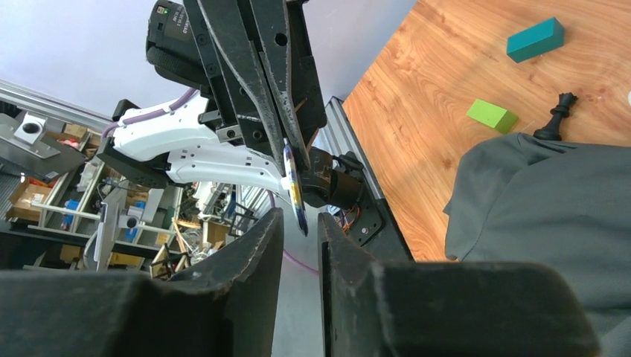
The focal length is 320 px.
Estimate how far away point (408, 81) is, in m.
0.573
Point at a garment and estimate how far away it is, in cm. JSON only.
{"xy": [537, 208], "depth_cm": 29.2}
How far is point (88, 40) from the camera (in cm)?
61.4
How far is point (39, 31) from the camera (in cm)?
59.0
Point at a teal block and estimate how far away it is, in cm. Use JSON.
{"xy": [539, 39], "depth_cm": 35.8}
